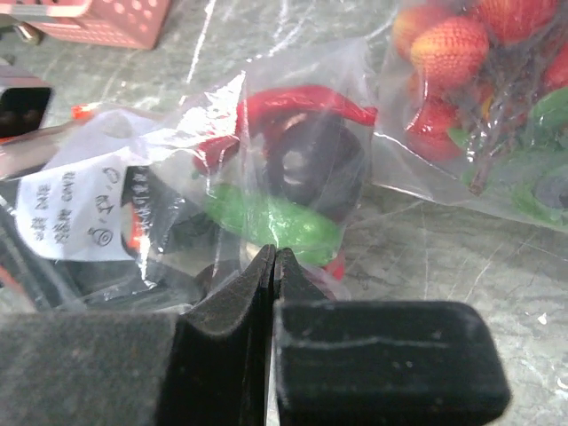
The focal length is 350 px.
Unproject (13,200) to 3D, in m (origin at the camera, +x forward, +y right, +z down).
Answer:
(0.188, -0.151, -0.006)

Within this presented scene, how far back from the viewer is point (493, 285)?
0.220 m

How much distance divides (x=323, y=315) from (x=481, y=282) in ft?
0.731

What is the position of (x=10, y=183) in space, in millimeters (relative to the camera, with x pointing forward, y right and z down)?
(188, -153, -15)

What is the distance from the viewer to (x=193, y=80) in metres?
0.361

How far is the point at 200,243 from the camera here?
0.226 m

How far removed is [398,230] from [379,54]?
141 millimetres

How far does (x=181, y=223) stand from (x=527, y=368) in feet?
0.746

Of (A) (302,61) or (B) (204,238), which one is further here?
(A) (302,61)

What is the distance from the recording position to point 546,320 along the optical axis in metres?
0.206

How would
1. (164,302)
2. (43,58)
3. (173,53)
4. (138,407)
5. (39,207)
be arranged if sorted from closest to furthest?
(138,407)
(39,207)
(164,302)
(173,53)
(43,58)

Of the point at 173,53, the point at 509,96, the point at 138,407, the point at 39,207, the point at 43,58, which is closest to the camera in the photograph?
the point at 138,407

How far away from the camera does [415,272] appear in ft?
0.789

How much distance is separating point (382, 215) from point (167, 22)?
0.329m

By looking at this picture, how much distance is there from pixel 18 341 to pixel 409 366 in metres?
0.039

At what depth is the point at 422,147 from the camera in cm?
19.0

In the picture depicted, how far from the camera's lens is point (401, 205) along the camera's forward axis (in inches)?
9.92

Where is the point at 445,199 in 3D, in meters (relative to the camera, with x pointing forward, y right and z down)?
(0.188, 0.083, -0.006)

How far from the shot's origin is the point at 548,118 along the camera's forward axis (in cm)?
16.4

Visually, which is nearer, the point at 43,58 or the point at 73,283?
the point at 73,283

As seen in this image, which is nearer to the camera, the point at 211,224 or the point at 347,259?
the point at 211,224

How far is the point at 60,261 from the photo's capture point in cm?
20.1

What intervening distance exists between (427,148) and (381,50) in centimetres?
13.0
